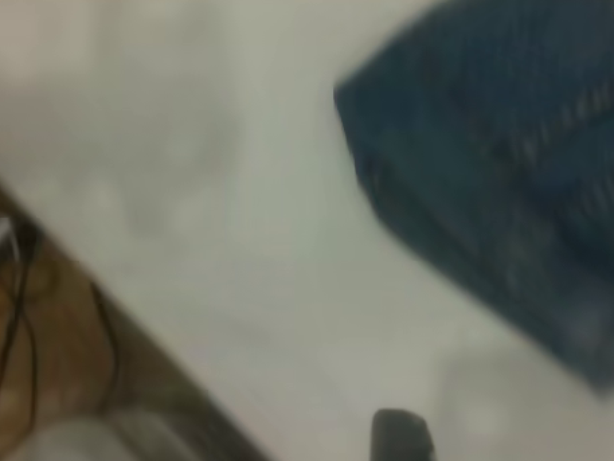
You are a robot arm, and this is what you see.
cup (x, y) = not in frame
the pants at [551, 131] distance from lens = 0.504 meters
